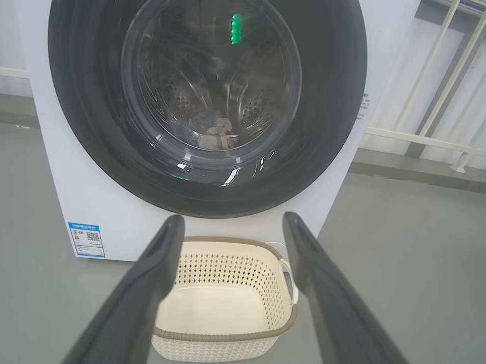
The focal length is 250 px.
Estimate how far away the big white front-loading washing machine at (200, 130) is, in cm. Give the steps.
Physical size ≈ 56.8 cm
Edges: (41, 130), (364, 130)
Size in pixels = 364 − 41 = 323 px
Distance from the camera = focal length × physical size ÷ size in pixels = 250 × 56.8 ÷ 323 = 44.0 cm
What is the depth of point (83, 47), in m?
0.333
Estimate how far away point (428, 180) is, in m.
1.416
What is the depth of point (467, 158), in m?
1.482
